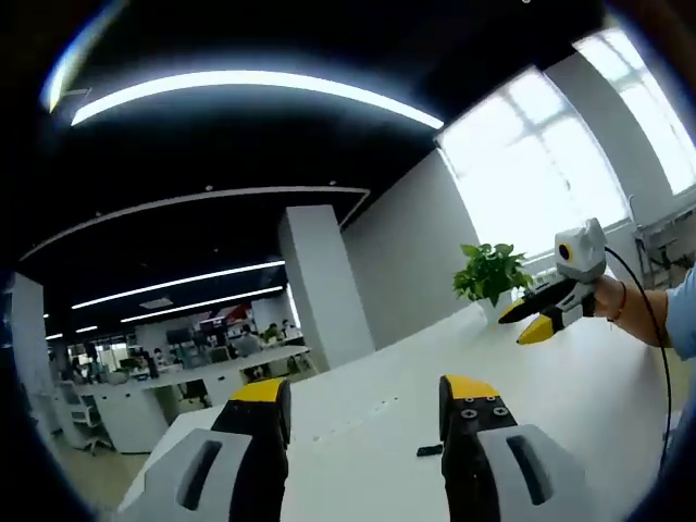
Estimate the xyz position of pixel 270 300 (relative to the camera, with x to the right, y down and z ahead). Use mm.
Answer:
(-1741, 549, 4319)

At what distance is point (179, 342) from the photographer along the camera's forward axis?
328.5 centimetres

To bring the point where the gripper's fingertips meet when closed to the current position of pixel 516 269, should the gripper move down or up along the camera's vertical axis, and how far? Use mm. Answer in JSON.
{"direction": "up", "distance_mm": 66}

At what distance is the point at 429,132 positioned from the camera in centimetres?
212.5

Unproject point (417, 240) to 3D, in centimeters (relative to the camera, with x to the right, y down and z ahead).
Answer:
(71.9, -39.1, 273.4)

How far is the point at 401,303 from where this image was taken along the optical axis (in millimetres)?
3080

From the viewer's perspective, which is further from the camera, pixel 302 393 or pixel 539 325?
pixel 302 393

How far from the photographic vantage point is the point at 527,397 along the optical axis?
28.4cm

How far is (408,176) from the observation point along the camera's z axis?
266.1cm

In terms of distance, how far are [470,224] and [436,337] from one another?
1.55m

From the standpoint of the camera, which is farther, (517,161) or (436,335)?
(517,161)

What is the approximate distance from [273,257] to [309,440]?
4.10 metres

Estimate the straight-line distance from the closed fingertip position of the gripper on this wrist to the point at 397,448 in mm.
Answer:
317

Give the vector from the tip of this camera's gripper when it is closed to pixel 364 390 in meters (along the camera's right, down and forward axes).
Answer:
(0.023, 0.312, 0.519)

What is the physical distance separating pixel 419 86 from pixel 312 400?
90.69 inches

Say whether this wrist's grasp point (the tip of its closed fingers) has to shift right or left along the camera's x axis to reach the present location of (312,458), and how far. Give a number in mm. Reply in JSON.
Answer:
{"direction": "left", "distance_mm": 83}

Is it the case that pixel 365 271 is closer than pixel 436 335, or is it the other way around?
pixel 436 335

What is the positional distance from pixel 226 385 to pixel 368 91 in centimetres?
279.1

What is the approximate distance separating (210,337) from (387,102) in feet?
14.93

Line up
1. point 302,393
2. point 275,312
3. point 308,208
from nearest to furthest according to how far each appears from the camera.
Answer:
point 302,393 < point 308,208 < point 275,312

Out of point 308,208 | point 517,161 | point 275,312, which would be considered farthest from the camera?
point 275,312

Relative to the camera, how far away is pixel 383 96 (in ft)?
4.78

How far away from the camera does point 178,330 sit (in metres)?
3.34

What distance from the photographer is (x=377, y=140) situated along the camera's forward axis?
7.010 feet

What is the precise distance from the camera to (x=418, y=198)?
260.0 centimetres

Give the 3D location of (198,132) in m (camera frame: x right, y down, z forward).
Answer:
(-1.283, -1.132, 1.254)

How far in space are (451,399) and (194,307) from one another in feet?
16.49
